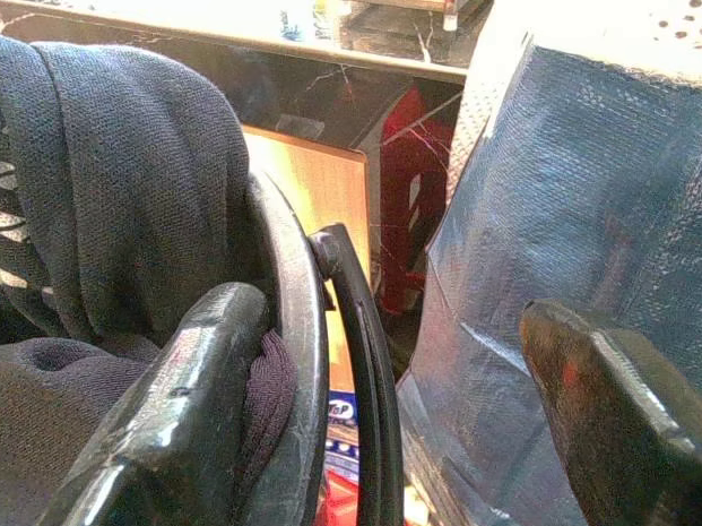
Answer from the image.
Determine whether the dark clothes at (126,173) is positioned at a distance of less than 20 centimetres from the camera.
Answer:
yes
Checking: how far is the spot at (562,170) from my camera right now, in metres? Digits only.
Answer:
0.259
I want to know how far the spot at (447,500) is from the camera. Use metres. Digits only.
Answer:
0.571
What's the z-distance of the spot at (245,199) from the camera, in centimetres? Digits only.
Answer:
13.6
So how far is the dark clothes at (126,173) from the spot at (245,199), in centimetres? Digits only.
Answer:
3.2
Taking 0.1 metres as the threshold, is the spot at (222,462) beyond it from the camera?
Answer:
no
